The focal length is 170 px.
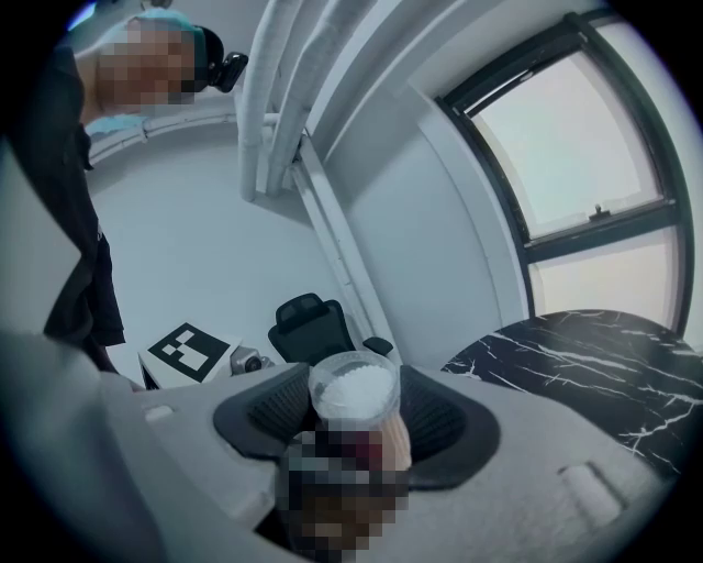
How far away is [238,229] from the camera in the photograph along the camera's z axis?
1.006m

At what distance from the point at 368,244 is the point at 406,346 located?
731mm

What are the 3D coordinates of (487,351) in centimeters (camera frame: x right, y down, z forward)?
(45.8, 24.3, 45.0)

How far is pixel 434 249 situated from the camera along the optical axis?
0.691 meters

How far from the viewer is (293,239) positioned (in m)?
1.199

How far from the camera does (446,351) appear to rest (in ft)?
2.661

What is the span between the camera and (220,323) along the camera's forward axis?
854mm

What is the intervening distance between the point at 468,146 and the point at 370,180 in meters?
0.512

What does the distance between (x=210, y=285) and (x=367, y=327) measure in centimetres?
102.6

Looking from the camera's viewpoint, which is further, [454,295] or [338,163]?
[338,163]

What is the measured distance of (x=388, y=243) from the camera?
885 mm

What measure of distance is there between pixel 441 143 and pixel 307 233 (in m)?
1.060

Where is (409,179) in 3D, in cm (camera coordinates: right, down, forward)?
(25.0, -44.9, 65.4)

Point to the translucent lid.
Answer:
(355, 393)

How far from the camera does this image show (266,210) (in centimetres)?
112.7

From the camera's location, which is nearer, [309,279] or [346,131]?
[346,131]

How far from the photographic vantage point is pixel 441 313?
772 mm
